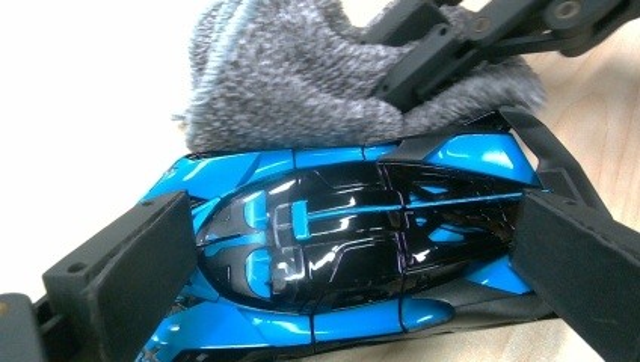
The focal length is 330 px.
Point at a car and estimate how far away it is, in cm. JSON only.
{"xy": [353, 237], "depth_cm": 8.7}
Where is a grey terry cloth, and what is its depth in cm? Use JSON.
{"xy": [287, 74], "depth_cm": 10.6}
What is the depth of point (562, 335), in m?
0.108
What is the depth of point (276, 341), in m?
0.083
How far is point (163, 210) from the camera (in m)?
0.072
